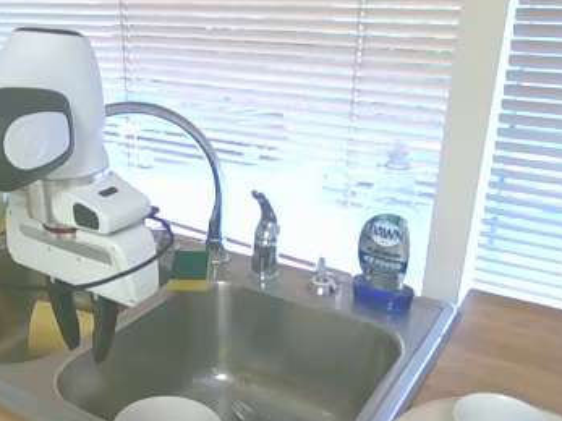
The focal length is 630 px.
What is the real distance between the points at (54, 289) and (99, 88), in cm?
23.6
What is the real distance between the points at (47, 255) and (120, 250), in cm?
12.5
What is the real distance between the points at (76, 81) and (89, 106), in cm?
2.6
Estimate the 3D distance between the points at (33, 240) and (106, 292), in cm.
11.3
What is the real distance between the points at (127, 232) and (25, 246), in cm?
15.7
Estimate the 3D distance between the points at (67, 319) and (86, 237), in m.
0.150
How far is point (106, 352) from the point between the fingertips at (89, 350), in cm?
3.5
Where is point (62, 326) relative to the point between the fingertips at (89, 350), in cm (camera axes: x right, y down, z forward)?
-3.1, -2.8, -0.3
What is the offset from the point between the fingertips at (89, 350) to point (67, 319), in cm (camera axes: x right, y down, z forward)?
-2.5, -3.6, -0.8
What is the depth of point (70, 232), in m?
0.631
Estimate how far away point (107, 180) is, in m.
0.625
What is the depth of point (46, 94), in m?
0.531
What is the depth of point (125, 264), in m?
0.597
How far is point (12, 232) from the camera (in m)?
0.708
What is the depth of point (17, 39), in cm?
54.9
